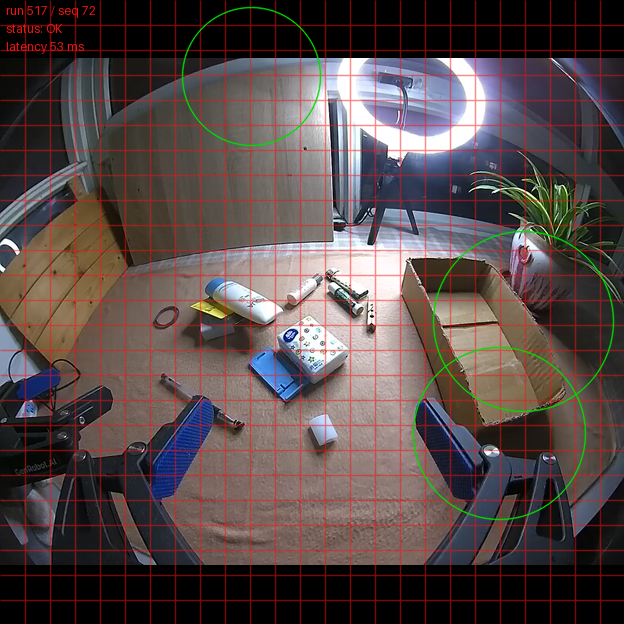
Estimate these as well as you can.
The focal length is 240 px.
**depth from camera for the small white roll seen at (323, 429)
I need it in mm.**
The small white roll seen at (323, 429) sits about 225 millimetres away.

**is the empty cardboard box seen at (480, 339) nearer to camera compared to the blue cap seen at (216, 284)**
yes

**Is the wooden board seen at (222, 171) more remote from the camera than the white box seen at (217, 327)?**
yes

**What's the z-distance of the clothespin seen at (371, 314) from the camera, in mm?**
Approximately 324 millimetres.

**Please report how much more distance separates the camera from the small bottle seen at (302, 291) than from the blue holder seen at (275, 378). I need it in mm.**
Just about 83 millimetres.

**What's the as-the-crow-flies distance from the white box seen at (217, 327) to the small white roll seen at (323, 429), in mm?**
Around 197 millimetres, point to point.

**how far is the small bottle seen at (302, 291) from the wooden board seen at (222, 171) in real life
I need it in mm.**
Around 318 millimetres.

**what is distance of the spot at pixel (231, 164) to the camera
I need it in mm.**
It's 384 millimetres away.

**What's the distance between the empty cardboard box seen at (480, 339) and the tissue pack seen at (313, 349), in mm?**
It comes to 244 millimetres.

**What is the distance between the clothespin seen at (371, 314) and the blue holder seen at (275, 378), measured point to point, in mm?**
Somewhere around 155 millimetres.

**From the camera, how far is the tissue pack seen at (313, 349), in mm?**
Maybe 271 millimetres.

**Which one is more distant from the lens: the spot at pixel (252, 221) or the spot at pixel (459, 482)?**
The spot at pixel (252, 221) is farther.

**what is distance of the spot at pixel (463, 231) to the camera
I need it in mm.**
About 533 millimetres from the camera.

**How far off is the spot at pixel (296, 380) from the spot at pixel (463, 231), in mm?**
The distance is about 606 millimetres.

